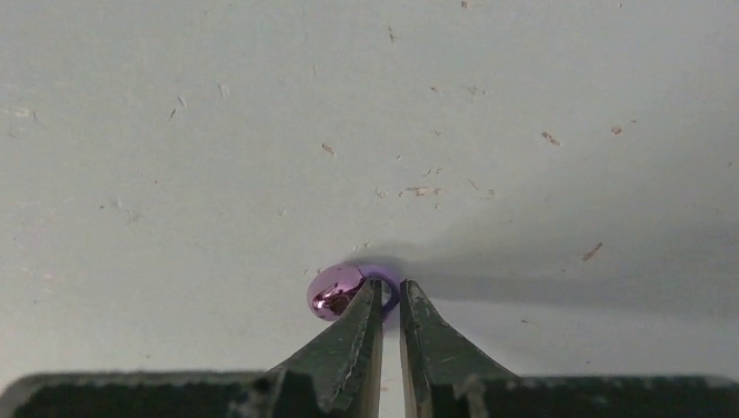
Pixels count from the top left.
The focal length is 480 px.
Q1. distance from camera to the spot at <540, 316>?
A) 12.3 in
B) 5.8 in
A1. B) 5.8 in

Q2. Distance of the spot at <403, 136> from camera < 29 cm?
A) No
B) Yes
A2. B) Yes

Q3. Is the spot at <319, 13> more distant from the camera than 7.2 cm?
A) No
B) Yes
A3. B) Yes

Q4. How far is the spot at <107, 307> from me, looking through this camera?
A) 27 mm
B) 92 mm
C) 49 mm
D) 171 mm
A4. D) 171 mm

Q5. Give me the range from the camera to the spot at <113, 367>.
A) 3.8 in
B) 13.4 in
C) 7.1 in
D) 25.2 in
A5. C) 7.1 in

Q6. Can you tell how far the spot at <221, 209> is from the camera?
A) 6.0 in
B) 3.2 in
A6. A) 6.0 in

